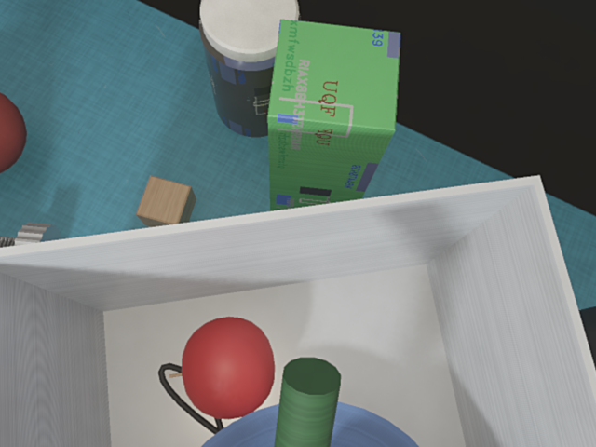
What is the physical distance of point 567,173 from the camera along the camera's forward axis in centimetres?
76.0

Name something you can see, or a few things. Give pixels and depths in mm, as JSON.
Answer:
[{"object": "block", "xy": [166, 203], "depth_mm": 471}, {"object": "box", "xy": [330, 112], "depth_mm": 323}, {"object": "jar", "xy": [243, 58], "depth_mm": 401}]

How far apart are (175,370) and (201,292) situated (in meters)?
0.069

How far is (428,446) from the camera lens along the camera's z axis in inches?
18.06

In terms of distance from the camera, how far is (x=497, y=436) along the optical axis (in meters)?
0.389

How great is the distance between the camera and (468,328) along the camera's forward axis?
0.416 m

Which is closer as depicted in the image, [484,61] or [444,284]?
[444,284]

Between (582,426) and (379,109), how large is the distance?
0.202m

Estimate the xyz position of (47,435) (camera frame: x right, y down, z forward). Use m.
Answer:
(-0.151, 0.127, 0.329)

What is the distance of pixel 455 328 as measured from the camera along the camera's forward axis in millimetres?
445

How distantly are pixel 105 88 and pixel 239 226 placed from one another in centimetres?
32.9

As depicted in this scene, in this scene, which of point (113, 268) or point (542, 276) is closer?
point (542, 276)

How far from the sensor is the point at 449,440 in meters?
0.461

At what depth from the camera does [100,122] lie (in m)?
0.529

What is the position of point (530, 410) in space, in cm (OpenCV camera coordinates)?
(14.2, 11.4, 33.3)

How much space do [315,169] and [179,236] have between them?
0.458 feet

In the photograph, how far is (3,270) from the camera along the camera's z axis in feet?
0.971

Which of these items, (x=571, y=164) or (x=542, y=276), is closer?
(x=542, y=276)
